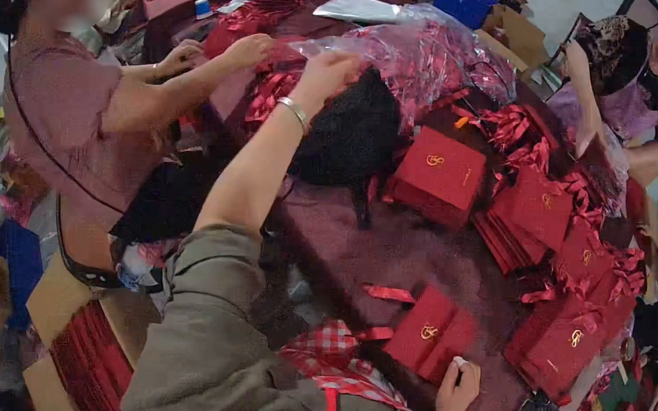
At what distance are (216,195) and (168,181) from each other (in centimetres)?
37.0

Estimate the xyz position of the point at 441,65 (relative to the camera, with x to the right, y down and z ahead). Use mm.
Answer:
(282, -368, 592)

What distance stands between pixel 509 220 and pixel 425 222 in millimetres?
184

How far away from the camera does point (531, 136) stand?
1.710 feet

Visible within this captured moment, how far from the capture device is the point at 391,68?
54.0 centimetres

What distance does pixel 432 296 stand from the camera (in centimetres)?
43.1

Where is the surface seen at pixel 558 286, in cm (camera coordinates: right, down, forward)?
(46.9, 15.1, 38.9)

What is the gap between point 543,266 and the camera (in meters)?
0.418

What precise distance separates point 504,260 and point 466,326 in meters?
0.151

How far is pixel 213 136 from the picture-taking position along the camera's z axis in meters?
0.615

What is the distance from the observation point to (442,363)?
1.259ft

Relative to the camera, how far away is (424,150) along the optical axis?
1.571 feet

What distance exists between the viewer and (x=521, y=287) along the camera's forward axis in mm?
417

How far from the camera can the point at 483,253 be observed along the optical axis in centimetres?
46.1

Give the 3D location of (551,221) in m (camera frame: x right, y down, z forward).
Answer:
(0.469, 0.020, 0.433)
